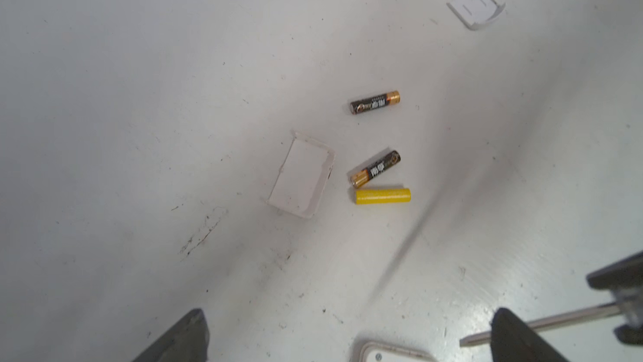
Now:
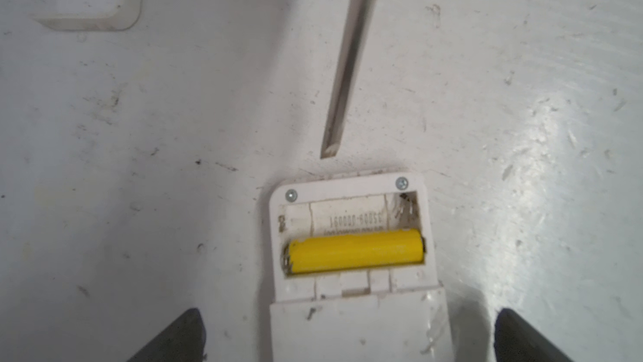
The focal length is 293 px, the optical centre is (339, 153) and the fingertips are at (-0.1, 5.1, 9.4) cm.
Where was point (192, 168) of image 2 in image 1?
[319, 313]
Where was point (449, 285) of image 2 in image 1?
out of view
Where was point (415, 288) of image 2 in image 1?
out of view
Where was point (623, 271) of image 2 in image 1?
out of view
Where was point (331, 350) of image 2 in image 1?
out of view
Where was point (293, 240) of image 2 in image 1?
out of view
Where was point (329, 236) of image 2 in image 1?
out of view
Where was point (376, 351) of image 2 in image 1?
out of view
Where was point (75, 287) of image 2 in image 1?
out of view
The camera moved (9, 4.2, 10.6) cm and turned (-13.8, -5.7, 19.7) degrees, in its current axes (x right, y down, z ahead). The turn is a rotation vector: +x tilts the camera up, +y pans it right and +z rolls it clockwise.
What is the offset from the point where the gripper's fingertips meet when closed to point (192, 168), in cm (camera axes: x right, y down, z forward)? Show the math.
Match in image 1: (319, 313)
Lens distortion: small
Without the rotation = (319, 313) rotated by (13.8, 5.7, -19.7) degrees = (387, 225)
Disparity in x = 387 - 192 = 195 px
Pixels from centre = 387 - 339 = 48 px
Depth = (focal length * move right - pixels from centre * move ahead) / disparity = (293 * 9 - 48 * 10.6) / 195 = (2637 - 508.8) / 195 = 2128.2 / 195 = 10.9 cm
Right of the camera = (x - centre x) * depth / focal length = (192 - 339) * 10.9 / 293 = -5.5 cm
Down from the camera = (y - centre y) * depth / focal length = (168 - 153) * 10.9 / 293 = 0.6 cm
From the fingertips = (right, down, depth) - fingertips = (-5.5, 0.6, 10.9) - (-0.1, 5.1, 9.4) = (-5.4, -4.5, 1.5) cm
Would closing now pinch that exact spot? no
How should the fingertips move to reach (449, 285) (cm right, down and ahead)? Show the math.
Match in image 1: out of view, so can't triangulate
Depth by eye: about 10.3 cm
Right of the camera: about 3.8 cm
Down from the camera: about 4.3 cm
From the fingertips = (right, down, depth) - fingertips = (3.8, 4.3, 10.3) - (-0.1, 5.1, 9.4) = (3.9, -0.8, 0.9) cm
Would closing now pinch that exact spot? maybe
